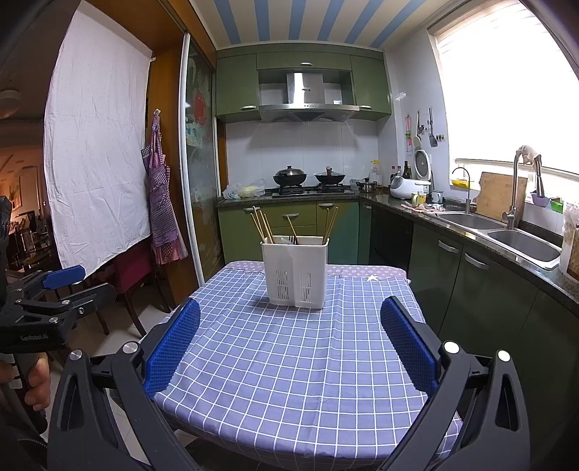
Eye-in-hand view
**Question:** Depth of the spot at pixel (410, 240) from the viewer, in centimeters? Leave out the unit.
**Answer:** 111.4

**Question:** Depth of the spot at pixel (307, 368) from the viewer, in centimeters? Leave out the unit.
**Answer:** 32.9

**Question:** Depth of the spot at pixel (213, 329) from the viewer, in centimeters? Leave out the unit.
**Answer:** 43.2

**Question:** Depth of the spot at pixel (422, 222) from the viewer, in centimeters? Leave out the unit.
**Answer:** 98.2

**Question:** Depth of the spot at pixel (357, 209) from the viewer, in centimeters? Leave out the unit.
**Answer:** 194.3

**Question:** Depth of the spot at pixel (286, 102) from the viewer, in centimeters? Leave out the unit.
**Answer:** 211.2

